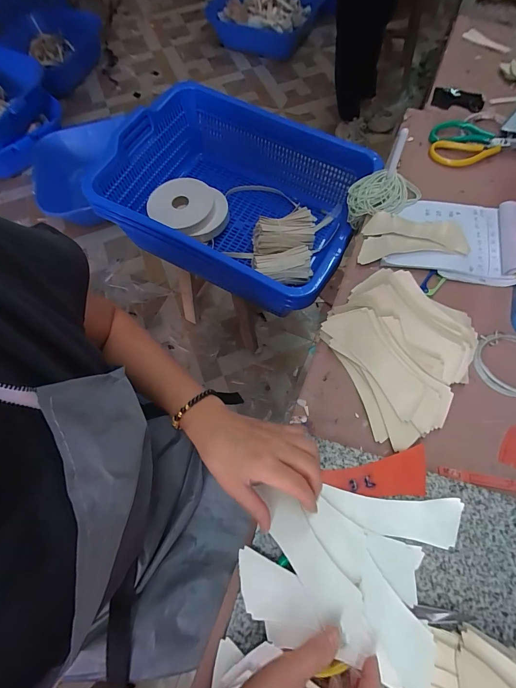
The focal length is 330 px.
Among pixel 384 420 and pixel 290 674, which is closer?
pixel 290 674

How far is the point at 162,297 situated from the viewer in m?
1.297

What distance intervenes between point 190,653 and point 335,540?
0.911 feet

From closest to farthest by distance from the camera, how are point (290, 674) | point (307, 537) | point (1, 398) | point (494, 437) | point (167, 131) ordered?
1. point (1, 398)
2. point (290, 674)
3. point (307, 537)
4. point (494, 437)
5. point (167, 131)

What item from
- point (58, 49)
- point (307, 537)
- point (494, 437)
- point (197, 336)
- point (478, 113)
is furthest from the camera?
point (58, 49)

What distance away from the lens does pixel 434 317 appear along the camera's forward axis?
419 millimetres

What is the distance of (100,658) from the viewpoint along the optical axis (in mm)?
407

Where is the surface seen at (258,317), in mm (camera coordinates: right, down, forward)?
(2, -100, 1241)

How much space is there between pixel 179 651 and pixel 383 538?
31.3 centimetres

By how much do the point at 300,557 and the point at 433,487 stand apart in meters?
0.167

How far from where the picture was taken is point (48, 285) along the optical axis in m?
0.263

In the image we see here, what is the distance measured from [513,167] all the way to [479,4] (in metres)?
0.475

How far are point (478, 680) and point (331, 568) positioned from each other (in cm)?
14.2

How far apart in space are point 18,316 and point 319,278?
1.618 ft

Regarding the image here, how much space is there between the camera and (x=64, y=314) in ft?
0.909

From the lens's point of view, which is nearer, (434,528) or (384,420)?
(434,528)

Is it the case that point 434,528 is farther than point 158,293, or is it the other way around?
point 158,293

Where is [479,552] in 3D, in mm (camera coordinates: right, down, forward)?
(233, 219, 345)

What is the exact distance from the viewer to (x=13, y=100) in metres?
1.557

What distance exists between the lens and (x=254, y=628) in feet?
1.083

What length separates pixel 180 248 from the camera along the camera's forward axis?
661mm

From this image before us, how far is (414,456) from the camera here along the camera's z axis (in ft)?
1.273

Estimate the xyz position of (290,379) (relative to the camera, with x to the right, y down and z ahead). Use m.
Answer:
(0.113, 0.122, 1.154)
